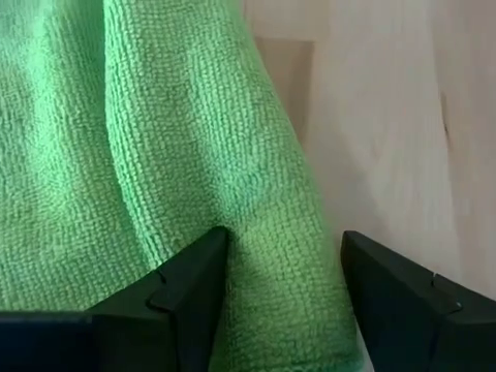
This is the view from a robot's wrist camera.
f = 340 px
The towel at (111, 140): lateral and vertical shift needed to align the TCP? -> About 5.8 centimeters left and 3.4 centimeters up.
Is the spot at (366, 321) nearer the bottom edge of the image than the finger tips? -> Yes.
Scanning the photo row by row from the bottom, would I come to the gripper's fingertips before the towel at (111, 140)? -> Yes.
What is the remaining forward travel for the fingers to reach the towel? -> Roughly 0.9 centimeters ahead of the tips.
